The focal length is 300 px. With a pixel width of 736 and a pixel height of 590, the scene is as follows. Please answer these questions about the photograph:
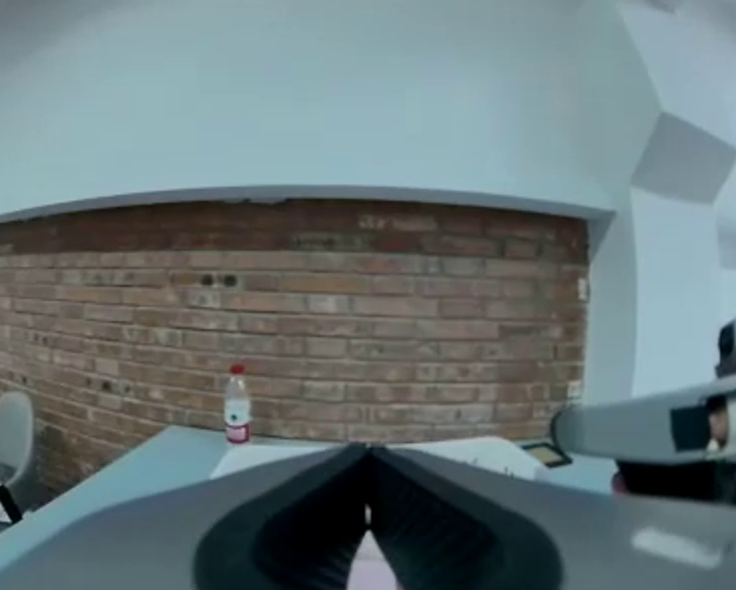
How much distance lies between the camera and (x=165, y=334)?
790mm

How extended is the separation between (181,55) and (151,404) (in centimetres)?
108.6

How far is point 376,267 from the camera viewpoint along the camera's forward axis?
2.664 feet

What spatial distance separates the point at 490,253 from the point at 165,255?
3.124ft

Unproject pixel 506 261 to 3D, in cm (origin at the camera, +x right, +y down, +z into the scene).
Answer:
(39.4, -9.5, 82.0)

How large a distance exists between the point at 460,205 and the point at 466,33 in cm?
53.1

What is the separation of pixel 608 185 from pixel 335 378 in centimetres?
93.6

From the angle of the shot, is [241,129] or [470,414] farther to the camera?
[470,414]

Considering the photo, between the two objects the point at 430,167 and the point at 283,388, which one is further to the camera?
the point at 283,388

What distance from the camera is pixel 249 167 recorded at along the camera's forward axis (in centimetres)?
68.0

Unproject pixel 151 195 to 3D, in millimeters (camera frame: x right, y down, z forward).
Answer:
(-590, -275, 699)

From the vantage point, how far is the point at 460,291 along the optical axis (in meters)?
0.814

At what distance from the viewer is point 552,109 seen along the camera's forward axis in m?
0.704

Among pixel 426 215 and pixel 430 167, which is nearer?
pixel 430 167

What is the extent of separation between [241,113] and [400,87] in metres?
0.416

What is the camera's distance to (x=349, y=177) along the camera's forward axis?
68.2cm

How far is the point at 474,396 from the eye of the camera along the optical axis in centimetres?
80.1

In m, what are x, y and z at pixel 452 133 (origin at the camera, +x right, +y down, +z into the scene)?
(0.211, -0.403, 0.692)

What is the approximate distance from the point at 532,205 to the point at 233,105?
0.832m

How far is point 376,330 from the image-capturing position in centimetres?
80.5

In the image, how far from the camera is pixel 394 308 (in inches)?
31.83
